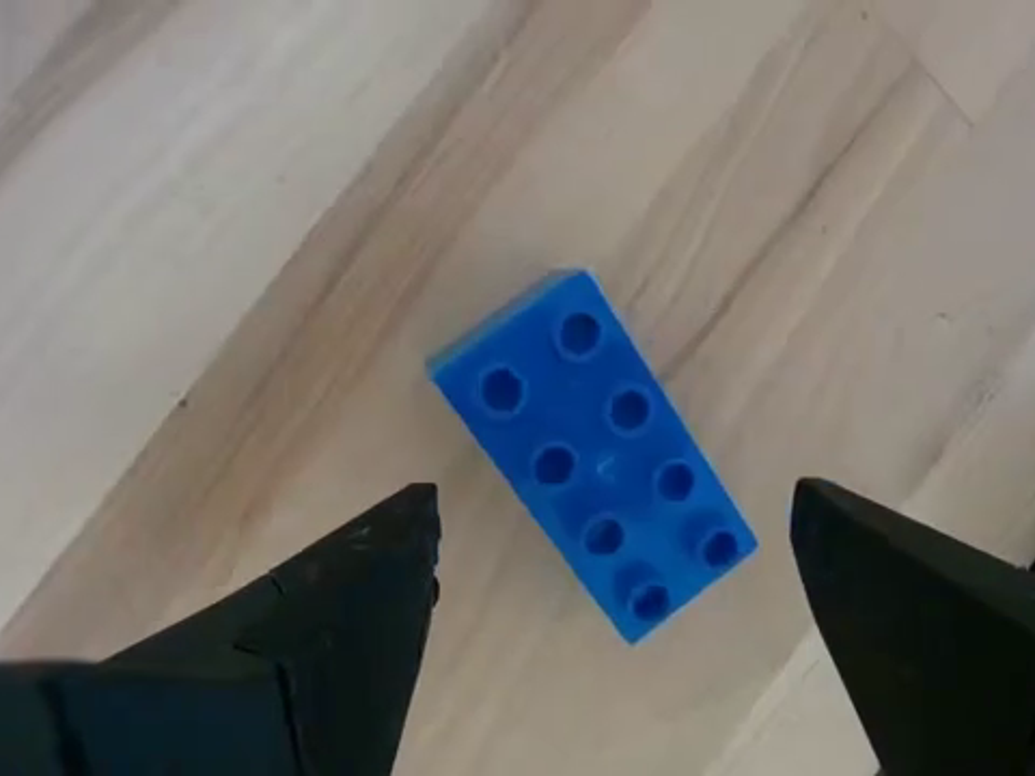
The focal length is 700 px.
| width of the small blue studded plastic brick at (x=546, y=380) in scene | 3.1 centimeters |
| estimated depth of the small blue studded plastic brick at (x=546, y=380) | 11.9 centimeters |
